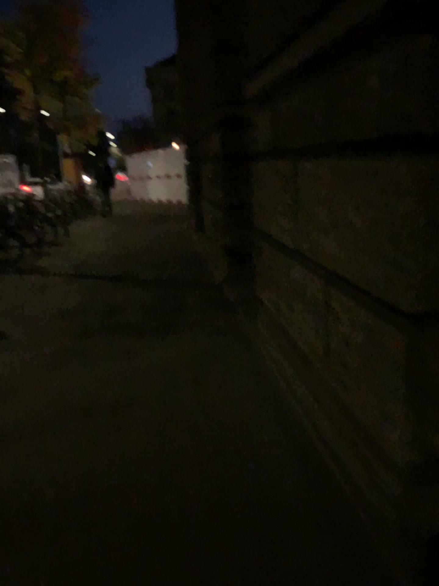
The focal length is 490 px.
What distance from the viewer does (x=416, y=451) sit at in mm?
1604

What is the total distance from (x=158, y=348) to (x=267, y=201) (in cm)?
140

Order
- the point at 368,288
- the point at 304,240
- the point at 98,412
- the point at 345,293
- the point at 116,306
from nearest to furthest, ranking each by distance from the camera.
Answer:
1. the point at 368,288
2. the point at 345,293
3. the point at 304,240
4. the point at 98,412
5. the point at 116,306

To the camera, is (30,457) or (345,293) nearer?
(345,293)

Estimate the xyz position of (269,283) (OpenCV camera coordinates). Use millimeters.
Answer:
(332, -18, 3176)

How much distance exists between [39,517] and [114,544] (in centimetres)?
38

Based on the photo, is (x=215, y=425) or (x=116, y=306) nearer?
(x=215, y=425)

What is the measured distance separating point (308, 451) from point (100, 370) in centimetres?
164

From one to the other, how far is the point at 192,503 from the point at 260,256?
1844mm

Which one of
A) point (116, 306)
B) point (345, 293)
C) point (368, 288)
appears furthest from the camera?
point (116, 306)

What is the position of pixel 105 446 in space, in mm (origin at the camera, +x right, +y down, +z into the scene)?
(-558, 786, 2412)

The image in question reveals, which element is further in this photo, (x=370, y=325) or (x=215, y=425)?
(x=215, y=425)

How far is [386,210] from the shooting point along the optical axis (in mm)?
1503

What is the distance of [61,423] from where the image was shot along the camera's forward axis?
2.67 metres

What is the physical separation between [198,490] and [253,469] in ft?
0.87

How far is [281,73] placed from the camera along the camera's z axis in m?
2.46

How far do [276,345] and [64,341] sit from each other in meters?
1.84

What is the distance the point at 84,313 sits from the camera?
15.5ft

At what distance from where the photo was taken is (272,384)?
2.94m

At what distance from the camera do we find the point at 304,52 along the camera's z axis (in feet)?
6.69

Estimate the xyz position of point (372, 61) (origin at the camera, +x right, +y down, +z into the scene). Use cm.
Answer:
(47, -68, 149)

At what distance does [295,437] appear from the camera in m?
2.37

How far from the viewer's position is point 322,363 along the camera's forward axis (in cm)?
226
